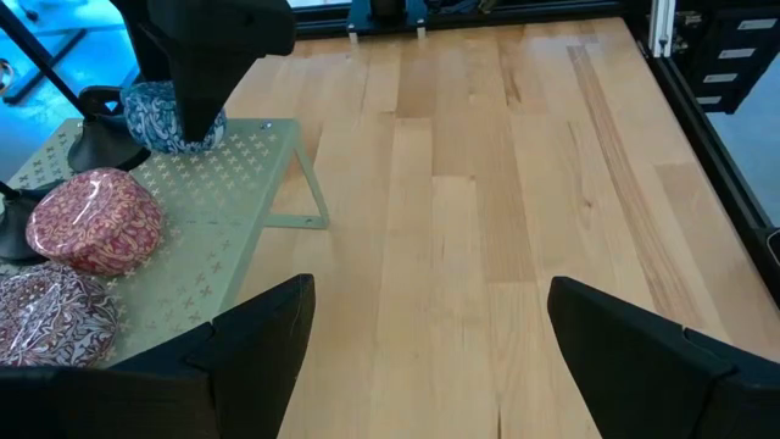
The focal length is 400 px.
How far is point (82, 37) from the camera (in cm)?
264.2
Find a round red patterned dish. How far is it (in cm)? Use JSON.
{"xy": [95, 220], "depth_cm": 21.6}
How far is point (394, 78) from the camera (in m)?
0.56
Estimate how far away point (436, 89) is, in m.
0.54
